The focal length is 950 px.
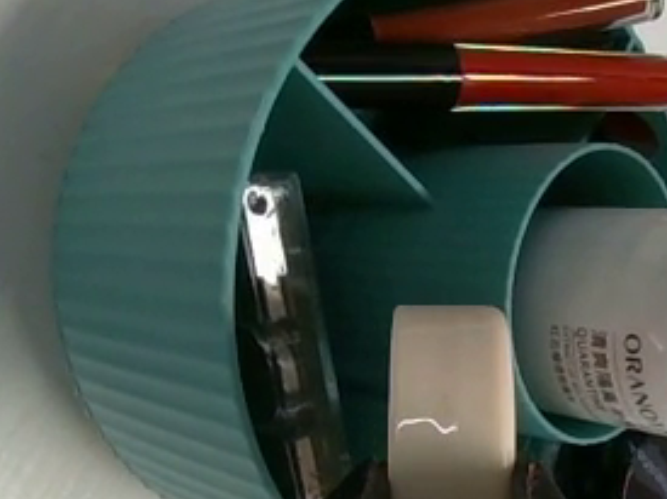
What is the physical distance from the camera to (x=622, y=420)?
17.5 centimetres

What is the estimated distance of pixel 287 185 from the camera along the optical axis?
6.77 inches

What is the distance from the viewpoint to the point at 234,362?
16.2 cm

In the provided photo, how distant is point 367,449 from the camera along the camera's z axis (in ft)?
0.611

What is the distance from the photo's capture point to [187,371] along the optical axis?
17.3cm

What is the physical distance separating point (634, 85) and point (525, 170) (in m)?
0.051

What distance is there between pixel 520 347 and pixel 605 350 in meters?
0.021

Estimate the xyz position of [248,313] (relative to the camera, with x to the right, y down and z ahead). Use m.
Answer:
(-0.015, 0.012, 0.173)

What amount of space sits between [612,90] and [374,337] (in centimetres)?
7.9

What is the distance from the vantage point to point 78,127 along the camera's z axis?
247mm

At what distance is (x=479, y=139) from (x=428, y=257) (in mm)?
40

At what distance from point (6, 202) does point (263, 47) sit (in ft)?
0.291

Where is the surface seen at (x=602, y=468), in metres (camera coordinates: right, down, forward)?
(0.060, 0.049, 0.203)

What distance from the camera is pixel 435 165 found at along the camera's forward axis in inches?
7.83

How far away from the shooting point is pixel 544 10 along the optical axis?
209mm

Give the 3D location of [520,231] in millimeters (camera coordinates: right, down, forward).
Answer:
(34, -3, 171)

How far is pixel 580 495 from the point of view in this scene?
20.5 cm

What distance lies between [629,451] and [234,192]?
10.4 cm
